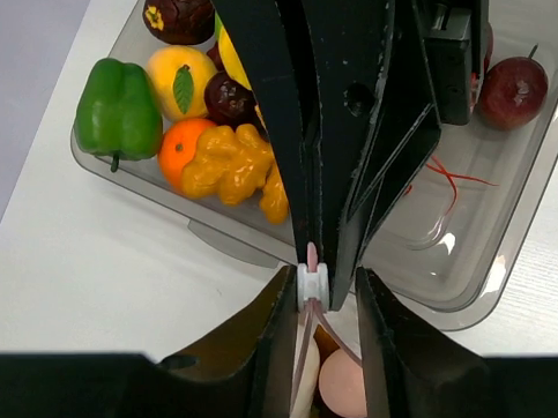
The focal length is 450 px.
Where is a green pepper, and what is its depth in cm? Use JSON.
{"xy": [118, 112], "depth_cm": 39.0}
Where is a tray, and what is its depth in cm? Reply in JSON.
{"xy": [520, 195], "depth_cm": 33.8}
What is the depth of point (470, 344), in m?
0.401
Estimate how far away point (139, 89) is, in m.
0.406
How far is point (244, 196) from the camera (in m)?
0.421
